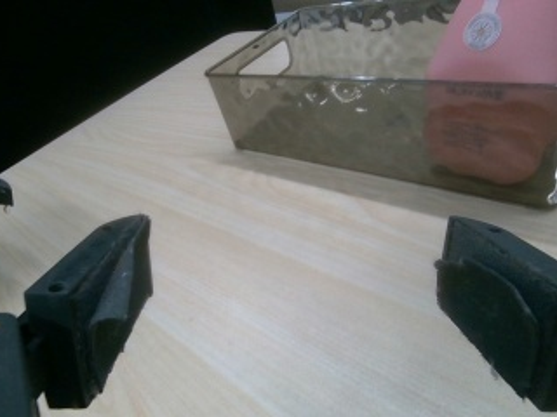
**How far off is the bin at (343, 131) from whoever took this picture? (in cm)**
approx. 26.8 cm

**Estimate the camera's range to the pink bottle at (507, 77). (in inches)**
approx. 7.7 in

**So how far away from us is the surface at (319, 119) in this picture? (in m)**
approx. 0.273 m

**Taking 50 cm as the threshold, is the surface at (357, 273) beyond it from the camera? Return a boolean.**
false

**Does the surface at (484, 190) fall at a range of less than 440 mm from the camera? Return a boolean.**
true

